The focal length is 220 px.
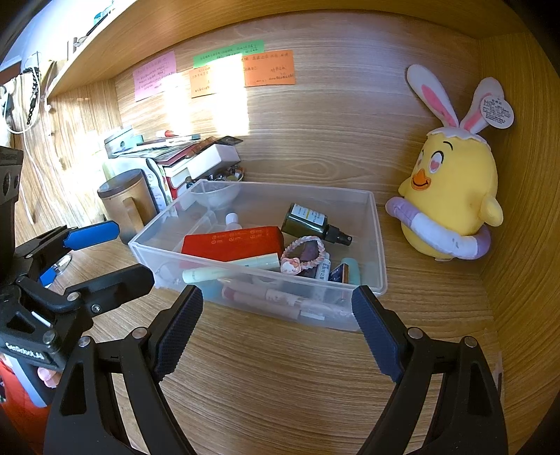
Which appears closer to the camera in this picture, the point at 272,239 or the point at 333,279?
the point at 333,279

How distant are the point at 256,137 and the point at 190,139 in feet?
0.426

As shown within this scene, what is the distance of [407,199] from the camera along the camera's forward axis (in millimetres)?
239

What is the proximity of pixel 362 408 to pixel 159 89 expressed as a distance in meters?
0.602

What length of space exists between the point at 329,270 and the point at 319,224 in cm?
5.7

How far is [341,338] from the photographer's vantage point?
0.183 m

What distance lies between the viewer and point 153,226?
0.232 metres

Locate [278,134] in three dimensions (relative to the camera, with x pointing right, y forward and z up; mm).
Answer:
(4, 351, 170)

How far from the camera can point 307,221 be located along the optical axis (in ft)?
0.871

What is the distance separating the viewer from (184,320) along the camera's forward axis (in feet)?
0.276

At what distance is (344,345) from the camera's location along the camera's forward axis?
176 mm

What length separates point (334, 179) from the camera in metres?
0.368

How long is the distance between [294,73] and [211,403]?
43.4cm

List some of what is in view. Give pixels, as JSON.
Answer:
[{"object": "pink hair tie", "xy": [302, 254]}]

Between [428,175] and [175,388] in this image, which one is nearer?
[175,388]

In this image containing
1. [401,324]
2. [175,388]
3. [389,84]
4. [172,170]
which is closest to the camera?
[401,324]

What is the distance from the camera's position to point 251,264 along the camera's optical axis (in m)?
0.218

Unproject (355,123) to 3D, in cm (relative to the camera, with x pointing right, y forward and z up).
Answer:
(12.7, 29.8, 17.2)
